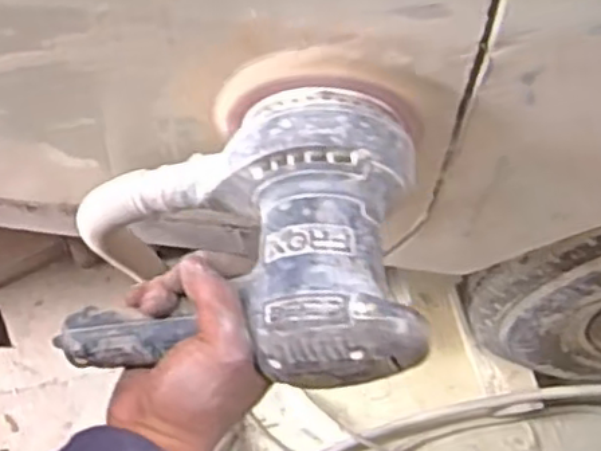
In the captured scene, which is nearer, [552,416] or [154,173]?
[154,173]

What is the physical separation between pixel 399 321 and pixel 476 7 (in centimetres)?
17.3

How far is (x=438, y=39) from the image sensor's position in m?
0.48

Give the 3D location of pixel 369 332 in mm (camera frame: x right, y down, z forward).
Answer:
(37, 57, 450)

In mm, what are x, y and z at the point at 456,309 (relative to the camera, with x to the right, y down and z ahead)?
(248, 133, 1338)

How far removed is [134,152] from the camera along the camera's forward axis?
620 mm

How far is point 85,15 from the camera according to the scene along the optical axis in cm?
48.5

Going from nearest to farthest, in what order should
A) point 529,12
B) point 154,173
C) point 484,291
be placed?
point 529,12 < point 154,173 < point 484,291

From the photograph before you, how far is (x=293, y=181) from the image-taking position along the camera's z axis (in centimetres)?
49.6

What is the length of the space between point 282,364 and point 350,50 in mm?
184

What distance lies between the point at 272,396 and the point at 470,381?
0.31 meters

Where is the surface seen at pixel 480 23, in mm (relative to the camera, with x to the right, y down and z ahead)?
(99, -111, 462)

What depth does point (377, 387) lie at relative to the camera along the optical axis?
1347 millimetres

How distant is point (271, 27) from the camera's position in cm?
47.8

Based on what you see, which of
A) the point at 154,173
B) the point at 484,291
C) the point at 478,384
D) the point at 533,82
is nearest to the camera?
the point at 533,82

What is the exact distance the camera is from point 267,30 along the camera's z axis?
48.0cm

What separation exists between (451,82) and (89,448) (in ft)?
0.98

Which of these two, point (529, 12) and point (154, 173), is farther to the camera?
point (154, 173)

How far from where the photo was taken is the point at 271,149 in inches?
19.59

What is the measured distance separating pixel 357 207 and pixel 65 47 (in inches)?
8.06

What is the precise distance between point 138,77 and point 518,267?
53.1 centimetres

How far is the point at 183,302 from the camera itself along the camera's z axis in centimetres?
50.7

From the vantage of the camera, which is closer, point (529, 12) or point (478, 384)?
point (529, 12)
